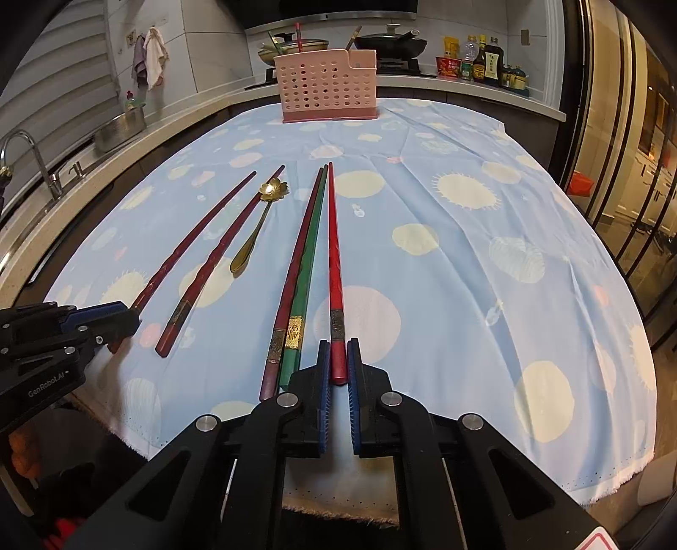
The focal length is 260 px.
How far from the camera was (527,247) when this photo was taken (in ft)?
0.547

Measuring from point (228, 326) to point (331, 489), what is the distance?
0.103 meters

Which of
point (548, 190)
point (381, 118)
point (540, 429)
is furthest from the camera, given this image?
point (381, 118)

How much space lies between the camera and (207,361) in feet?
0.416

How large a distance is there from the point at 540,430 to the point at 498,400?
0.031 meters

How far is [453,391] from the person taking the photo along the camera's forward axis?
0.108 m

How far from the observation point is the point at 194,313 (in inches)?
5.86

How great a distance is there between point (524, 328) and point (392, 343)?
8.1 centimetres

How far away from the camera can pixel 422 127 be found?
1.215ft

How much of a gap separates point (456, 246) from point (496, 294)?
4.7 centimetres

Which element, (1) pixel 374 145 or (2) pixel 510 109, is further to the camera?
(2) pixel 510 109

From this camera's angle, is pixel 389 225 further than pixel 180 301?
Yes

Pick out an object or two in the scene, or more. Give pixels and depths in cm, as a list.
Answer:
- red chopstick [333,257]: 17.0 cm
- pink holder [328,86]: 37.8 cm
- table [464,275]: 15.3 cm

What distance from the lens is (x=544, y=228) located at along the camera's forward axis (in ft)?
0.597

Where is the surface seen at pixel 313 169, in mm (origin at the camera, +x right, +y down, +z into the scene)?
(-29, -126, 268)

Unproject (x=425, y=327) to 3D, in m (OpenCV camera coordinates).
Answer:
(0.045, 0.023, 0.132)

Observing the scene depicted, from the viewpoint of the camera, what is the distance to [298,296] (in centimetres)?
15.1

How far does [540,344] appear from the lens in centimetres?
11.5
